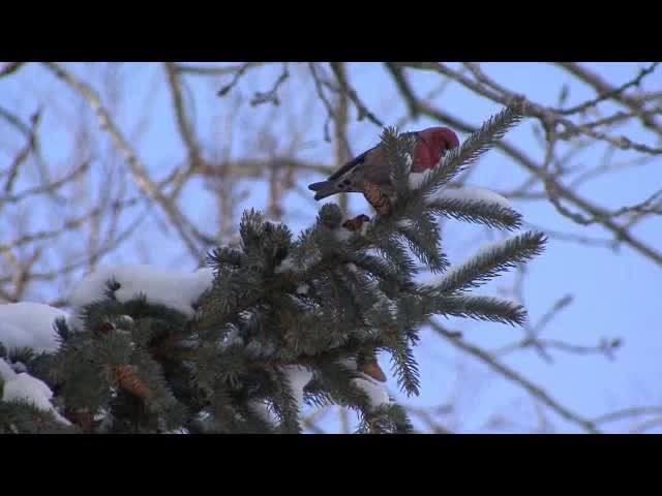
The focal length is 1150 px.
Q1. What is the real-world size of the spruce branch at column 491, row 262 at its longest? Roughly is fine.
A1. Physically, the spruce branch at column 491, row 262 is about 12 cm in length.

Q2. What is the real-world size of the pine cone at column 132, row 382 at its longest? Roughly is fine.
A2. Physically, the pine cone at column 132, row 382 is about 5 cm in length.

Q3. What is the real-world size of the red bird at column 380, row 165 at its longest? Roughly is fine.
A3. Physically, the red bird at column 380, row 165 is about 18 cm in length.

